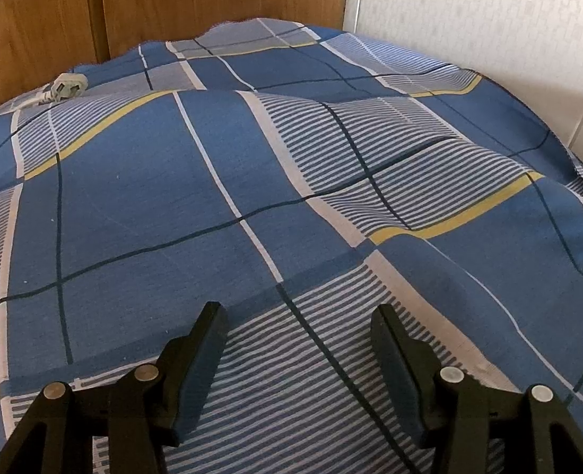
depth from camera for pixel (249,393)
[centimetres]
~10.3 cm
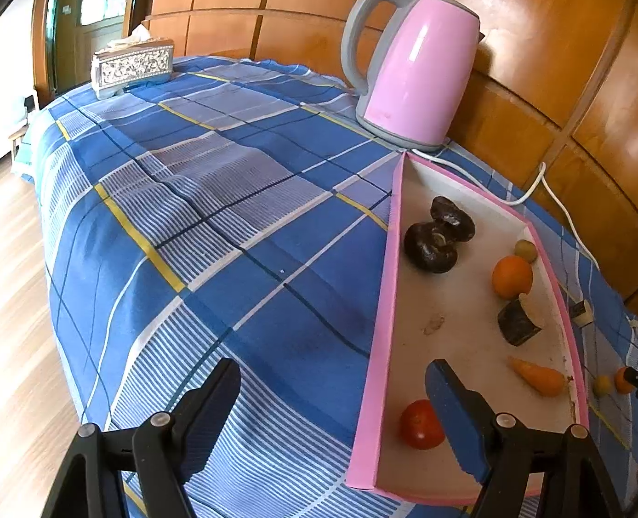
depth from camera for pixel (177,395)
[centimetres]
~12.4 cm
